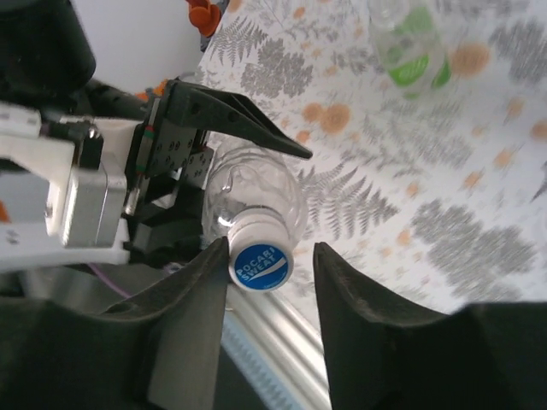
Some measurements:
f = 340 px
> Should someone push the green-tinted bottle seen at (410, 51) rightward, as the camera sees it, to bring it within the gripper's reach?
no
> A person stands across from the camera looking straight at it. To that person, is the green-tinted bottle seen at (410, 51) on the left or right side of the cap seen at (262, 266)?
left
> Towing the cap seen at (262, 266) and the green-tinted bottle seen at (410, 51) away from the lens together, is the cap seen at (262, 266) the trailing one?
yes
> Consider two claims. First: the green-tinted bottle seen at (410, 51) is farther from the lens than the cap seen at (262, 266). Second: the cap seen at (262, 266) is farther from the lens than the green-tinted bottle seen at (410, 51). Which one is correct, the second claim or the first claim?
the first claim
